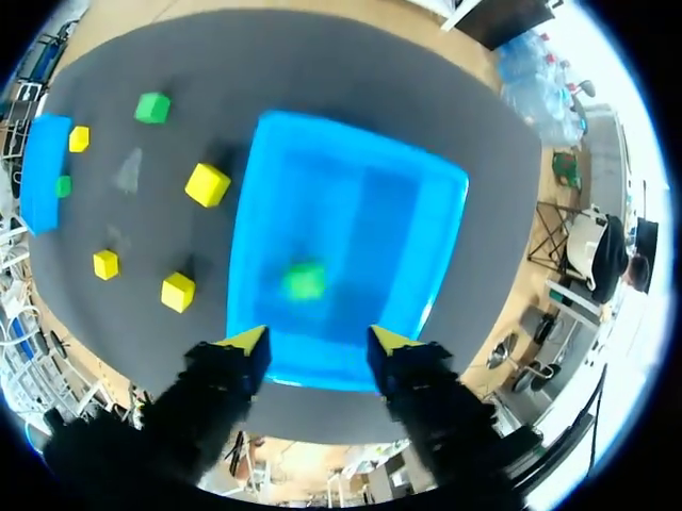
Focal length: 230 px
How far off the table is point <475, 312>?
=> 0.0 cm
